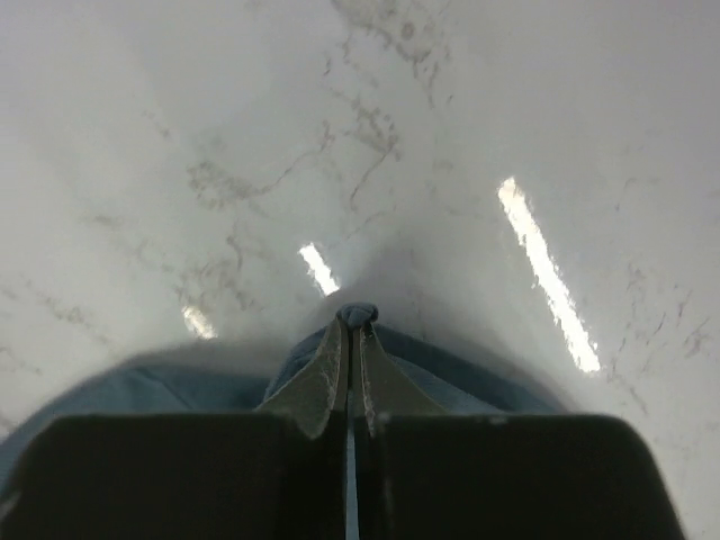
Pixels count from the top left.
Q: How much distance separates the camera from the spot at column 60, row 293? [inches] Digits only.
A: 8.1
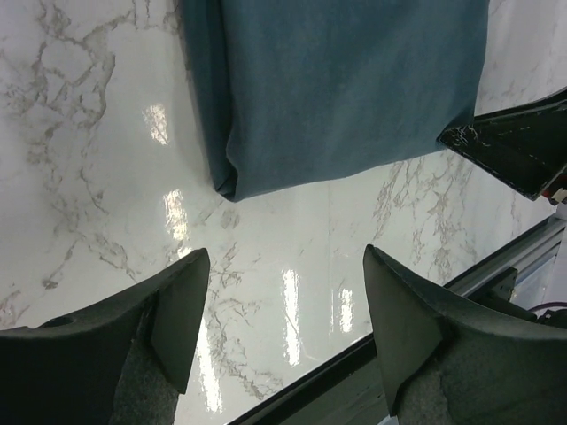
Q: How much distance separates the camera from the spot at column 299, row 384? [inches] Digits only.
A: 12.1
